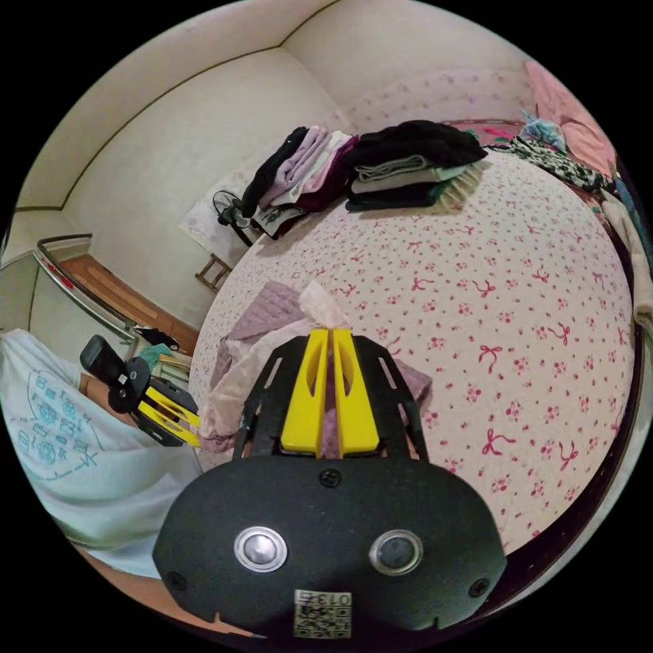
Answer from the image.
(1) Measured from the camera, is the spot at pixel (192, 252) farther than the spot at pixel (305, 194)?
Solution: Yes
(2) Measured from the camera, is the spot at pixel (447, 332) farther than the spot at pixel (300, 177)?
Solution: No
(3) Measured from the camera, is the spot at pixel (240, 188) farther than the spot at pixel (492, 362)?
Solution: Yes
